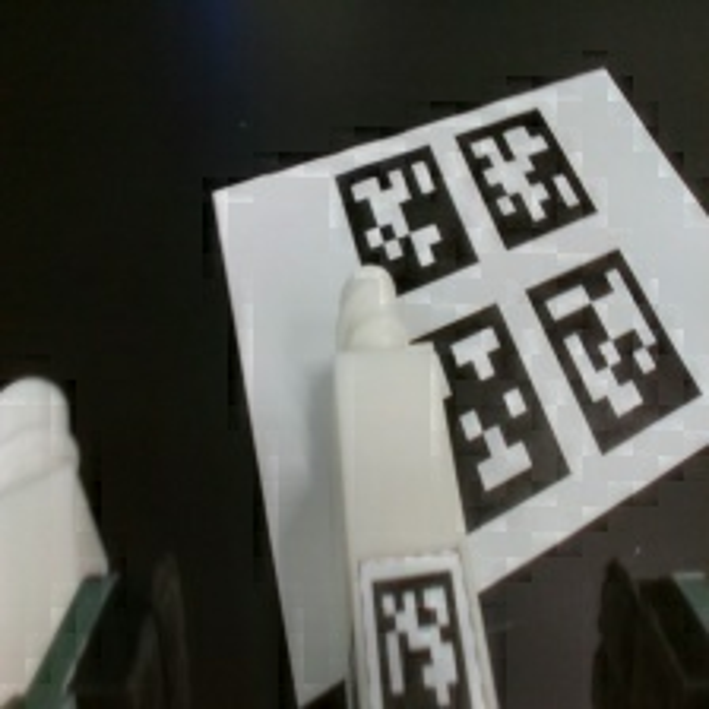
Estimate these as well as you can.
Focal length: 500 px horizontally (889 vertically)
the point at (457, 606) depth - 11.9 cm
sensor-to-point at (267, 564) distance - 15.2 cm
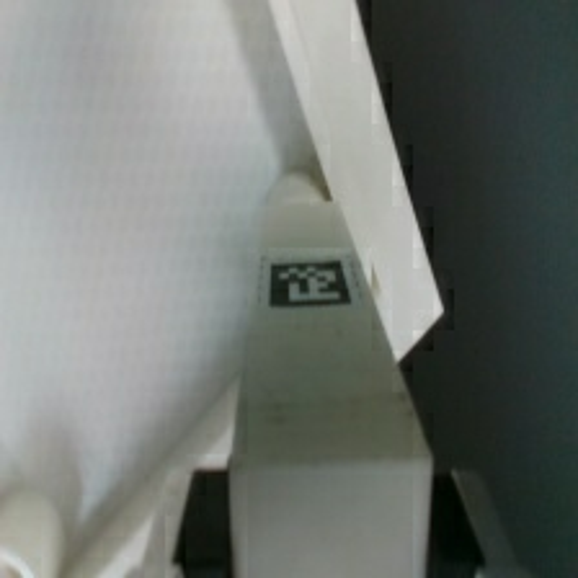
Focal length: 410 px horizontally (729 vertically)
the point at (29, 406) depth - 19.9 cm
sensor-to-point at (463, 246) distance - 20.1 cm
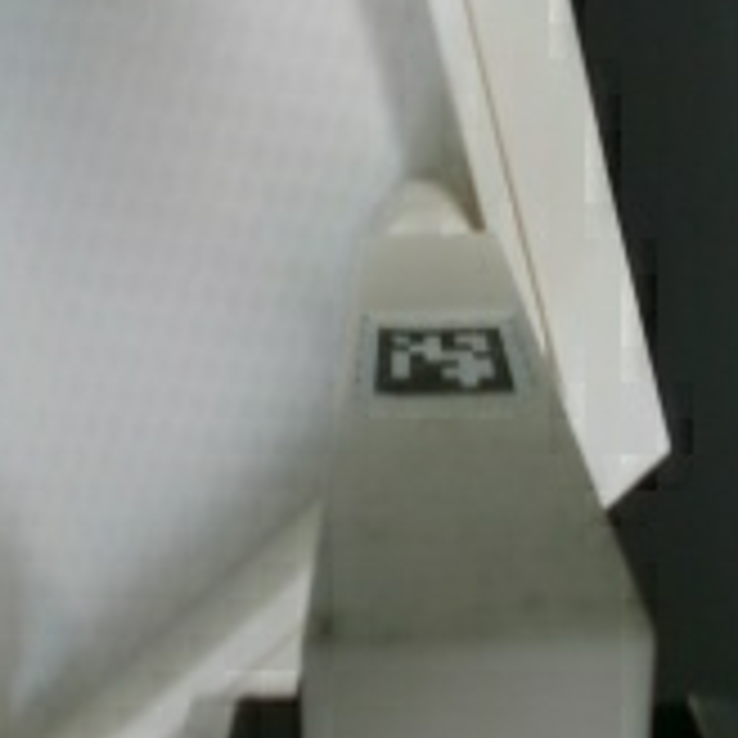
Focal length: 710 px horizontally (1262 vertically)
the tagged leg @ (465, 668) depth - 6.2 cm
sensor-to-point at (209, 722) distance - 8.2 cm
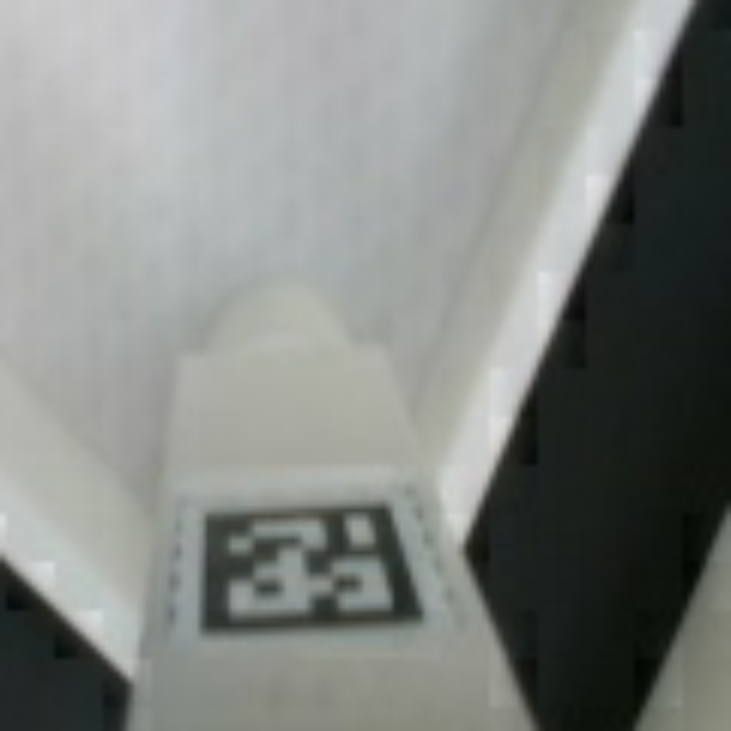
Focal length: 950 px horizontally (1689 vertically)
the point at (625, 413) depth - 17.8 cm
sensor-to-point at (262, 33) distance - 16.2 cm
